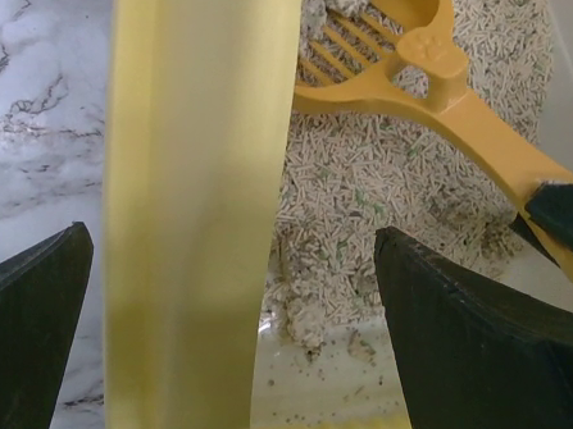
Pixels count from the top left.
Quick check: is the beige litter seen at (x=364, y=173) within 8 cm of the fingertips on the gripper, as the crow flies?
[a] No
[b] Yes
a
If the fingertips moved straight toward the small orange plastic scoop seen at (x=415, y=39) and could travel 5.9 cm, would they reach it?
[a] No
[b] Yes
a
